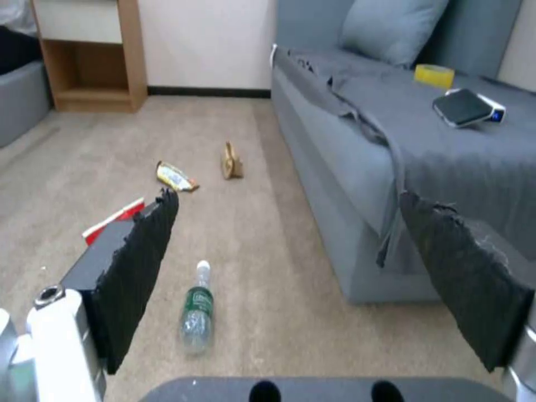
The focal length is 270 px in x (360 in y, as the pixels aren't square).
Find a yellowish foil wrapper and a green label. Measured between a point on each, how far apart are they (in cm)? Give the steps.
Yellowish foil wrapper: at (176, 177), depth ~ 98.6 cm
Green label: at (197, 306), depth ~ 53.7 cm
Gap across the image ~ 29.7 cm
Depth gap = 98.6 - 53.7 = 44.9 cm
Straight-line distance = sqrt(gap across the image**2 + depth gap**2) = sqrt(29.7**2 + 44.9**2) = 53.8 cm
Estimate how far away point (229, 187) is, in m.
1.007
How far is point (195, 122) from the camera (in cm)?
147.7
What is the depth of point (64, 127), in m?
1.314
